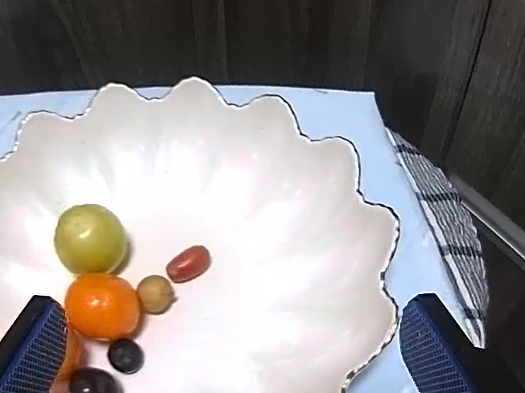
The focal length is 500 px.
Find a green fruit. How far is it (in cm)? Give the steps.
Pixel: (88, 233)
Edges: (53, 242), (126, 235)
Span in pixels = sqrt((126 - 53)^2 + (242 - 235)^2) = 73 px
Actual span: about 4.6 cm
Distance from the camera = focal length * actual span / span in pixels = 500 * 4.6 / 73 = 31.5 cm
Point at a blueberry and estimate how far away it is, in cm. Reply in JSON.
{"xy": [93, 389], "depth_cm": 23.9}
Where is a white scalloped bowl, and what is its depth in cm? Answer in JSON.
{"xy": [254, 356], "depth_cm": 27.3}
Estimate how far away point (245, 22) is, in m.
0.64
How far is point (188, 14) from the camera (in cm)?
65.1
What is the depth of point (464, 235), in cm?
33.2
